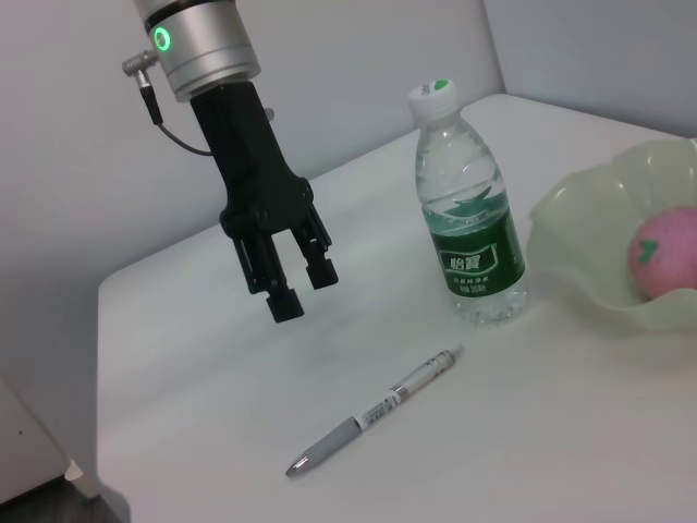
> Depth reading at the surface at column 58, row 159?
The camera sees the surface at column 58, row 159 at a depth of 76.0 centimeters.
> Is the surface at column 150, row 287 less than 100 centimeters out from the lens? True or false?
true
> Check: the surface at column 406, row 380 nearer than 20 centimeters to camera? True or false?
false
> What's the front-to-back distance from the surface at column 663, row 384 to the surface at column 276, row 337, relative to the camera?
The surface at column 276, row 337 is farther from the camera than the surface at column 663, row 384 by 18.6 centimeters.
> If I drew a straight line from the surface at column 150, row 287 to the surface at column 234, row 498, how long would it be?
The real-world distance between the surface at column 150, row 287 and the surface at column 234, row 498 is approximately 38.7 centimeters.
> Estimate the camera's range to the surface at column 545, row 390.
The distance from the camera to the surface at column 545, row 390 is 41.5 centimeters.
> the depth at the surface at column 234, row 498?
Along the camera's viewing axis, the surface at column 234, row 498 is 42.7 centimeters out.
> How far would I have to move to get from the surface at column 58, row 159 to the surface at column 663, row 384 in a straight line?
Measured in 3D, the distance from the surface at column 58, row 159 to the surface at column 663, row 384 is 66.6 centimeters.
